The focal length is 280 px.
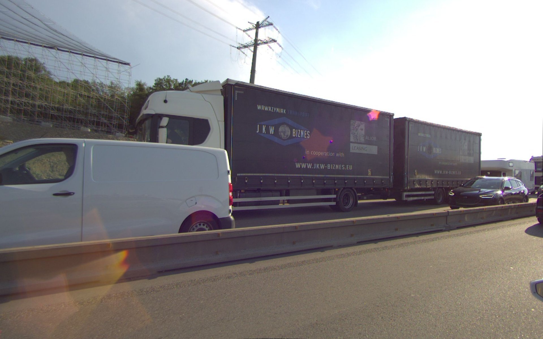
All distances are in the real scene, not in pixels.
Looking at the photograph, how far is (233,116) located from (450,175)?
12820 mm

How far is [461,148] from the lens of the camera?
15.7 metres

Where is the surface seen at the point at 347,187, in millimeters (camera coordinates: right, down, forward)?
(2892, 588, 10846)

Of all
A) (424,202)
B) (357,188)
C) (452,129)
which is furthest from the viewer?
(452,129)

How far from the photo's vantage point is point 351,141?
35.6 ft

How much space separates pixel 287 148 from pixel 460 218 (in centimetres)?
561

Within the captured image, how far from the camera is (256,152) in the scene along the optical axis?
28.0 feet

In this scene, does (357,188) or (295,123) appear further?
(357,188)

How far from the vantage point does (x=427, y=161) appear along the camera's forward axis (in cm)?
1378

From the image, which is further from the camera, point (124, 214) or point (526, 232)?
point (526, 232)

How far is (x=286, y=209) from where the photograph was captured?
10297 millimetres

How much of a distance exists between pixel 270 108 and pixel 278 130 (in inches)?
29.4

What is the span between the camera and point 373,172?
11634 millimetres

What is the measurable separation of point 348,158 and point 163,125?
6.73 m

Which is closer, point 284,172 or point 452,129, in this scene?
point 284,172

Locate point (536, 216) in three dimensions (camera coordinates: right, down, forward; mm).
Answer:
(8113, 1343, 8594)

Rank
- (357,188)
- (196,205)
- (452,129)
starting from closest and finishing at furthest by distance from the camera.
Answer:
(196,205), (357,188), (452,129)

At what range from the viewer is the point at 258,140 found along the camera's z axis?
8.67m

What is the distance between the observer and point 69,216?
3.87 meters

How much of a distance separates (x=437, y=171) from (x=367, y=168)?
211 inches

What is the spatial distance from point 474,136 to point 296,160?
43.6 feet

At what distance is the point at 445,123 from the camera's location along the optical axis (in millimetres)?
14731

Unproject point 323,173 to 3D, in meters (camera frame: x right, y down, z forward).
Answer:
(1.80, 0.06, 10.03)
